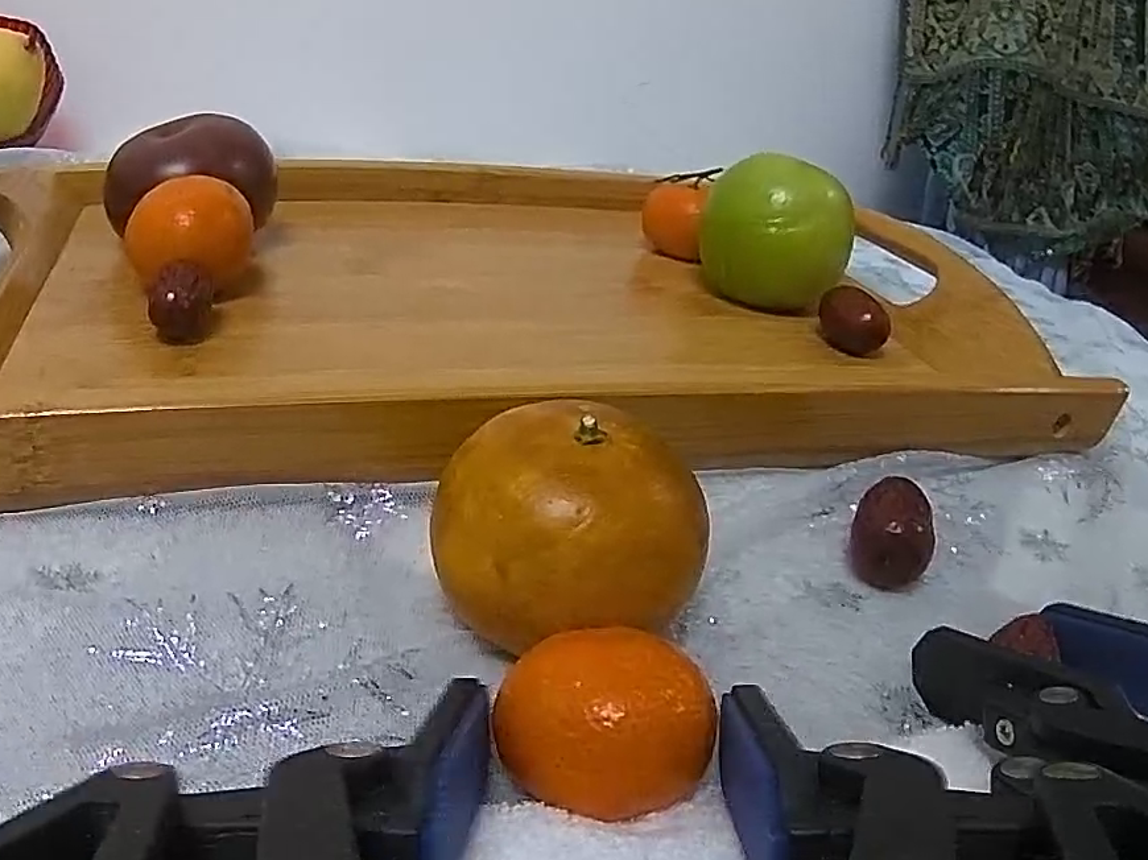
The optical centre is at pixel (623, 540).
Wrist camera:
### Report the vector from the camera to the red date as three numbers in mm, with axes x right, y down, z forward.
[-121, -47, 256]

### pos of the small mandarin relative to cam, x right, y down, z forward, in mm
[25, -104, 400]

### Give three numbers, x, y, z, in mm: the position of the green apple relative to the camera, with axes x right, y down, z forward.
[58, -86, 342]

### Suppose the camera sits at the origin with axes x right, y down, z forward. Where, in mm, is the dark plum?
[-147, -110, 313]

